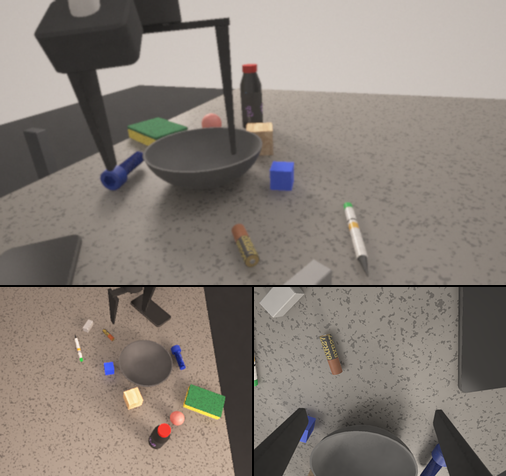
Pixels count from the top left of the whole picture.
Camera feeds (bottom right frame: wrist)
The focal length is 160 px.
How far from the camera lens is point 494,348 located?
18.4 centimetres

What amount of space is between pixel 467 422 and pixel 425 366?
119 mm

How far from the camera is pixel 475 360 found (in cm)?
19.3

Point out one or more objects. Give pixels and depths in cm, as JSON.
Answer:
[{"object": "bowl", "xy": [362, 455], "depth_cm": 29.0}, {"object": "block", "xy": [281, 298], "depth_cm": 16.2}, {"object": "bolt", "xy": [434, 464], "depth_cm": 26.4}, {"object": "battery", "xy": [331, 353], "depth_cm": 19.3}, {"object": "phone", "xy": [484, 336], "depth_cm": 17.9}]

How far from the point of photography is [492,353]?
18.7 cm

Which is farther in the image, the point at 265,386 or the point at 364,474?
the point at 364,474

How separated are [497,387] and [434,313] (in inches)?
5.08

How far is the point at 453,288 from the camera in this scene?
166 millimetres

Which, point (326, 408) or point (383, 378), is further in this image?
point (326, 408)

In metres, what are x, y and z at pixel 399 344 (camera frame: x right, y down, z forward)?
(0.024, -0.046, 0.197)

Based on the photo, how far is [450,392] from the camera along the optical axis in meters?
0.224

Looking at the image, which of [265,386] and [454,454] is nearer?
[454,454]

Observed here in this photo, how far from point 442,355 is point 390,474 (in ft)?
0.738

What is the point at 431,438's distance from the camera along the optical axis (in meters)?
0.266

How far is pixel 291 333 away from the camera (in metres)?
0.198

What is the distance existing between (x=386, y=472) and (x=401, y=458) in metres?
0.050

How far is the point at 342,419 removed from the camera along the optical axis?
259mm

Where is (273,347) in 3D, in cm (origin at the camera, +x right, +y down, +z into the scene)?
(-14.1, -4.5, 20.8)
